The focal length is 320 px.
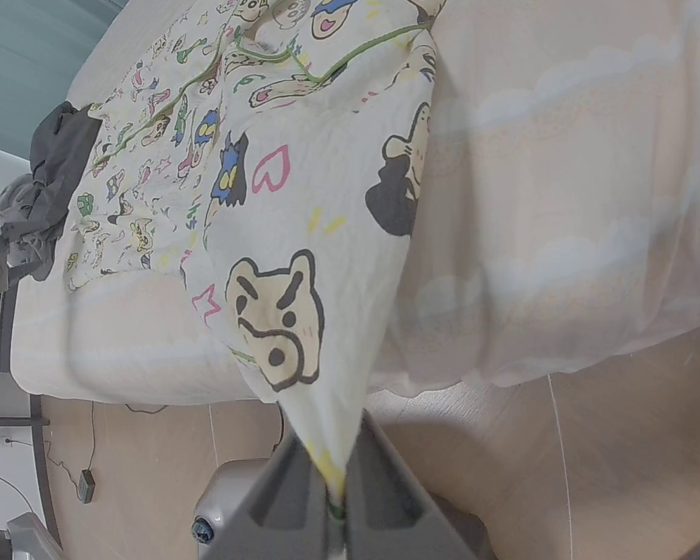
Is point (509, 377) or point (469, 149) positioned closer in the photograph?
point (469, 149)

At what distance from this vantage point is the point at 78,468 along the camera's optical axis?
124.3 cm

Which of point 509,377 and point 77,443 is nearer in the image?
point 509,377

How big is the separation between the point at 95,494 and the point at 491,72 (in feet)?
6.597

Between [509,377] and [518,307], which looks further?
[509,377]

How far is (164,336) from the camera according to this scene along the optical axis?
0.768 feet

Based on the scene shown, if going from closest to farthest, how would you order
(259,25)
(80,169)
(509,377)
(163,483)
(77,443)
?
(509,377) < (259,25) < (80,169) < (163,483) < (77,443)

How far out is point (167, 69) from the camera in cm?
32.1

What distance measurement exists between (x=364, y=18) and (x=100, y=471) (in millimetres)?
1833

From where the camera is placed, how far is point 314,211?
0.289 ft

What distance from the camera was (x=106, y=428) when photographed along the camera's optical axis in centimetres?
109.7

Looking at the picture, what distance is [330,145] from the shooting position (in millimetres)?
98

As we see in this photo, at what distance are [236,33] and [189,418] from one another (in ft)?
3.156

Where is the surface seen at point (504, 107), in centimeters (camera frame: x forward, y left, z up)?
(12.6, -7.4, 7.8)

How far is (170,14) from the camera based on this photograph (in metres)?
0.410

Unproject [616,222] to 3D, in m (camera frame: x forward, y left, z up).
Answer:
(0.103, -0.106, 0.020)

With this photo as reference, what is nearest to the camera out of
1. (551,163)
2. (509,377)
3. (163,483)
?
(551,163)

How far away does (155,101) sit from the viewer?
0.318 metres

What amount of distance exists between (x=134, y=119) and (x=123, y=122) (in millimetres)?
51

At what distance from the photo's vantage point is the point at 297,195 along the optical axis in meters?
0.094

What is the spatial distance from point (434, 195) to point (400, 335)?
0.067 metres

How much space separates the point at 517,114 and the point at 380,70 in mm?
67

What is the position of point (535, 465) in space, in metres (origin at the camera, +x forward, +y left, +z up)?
(0.446, -0.304, -0.307)
